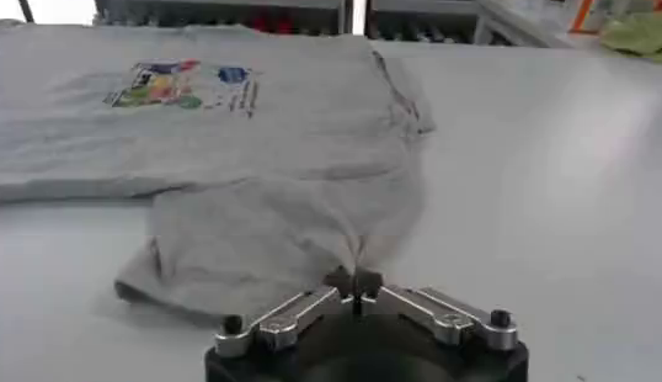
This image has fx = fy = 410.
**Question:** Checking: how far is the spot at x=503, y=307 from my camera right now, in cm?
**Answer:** 22.3

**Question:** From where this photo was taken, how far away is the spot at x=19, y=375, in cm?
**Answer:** 18.2

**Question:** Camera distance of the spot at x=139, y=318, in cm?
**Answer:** 20.8

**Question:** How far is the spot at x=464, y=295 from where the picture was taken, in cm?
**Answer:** 22.9

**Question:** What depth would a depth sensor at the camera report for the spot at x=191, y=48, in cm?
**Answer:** 55.9

